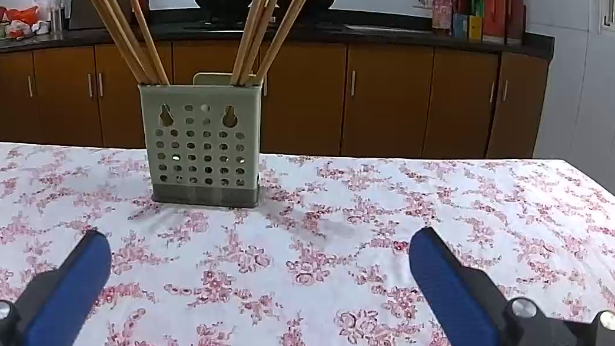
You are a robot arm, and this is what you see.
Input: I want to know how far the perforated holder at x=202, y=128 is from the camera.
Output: 15.3 inches.
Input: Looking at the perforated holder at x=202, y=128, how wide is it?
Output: 5.1 inches.
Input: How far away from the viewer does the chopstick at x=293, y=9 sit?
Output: 12.6 inches.
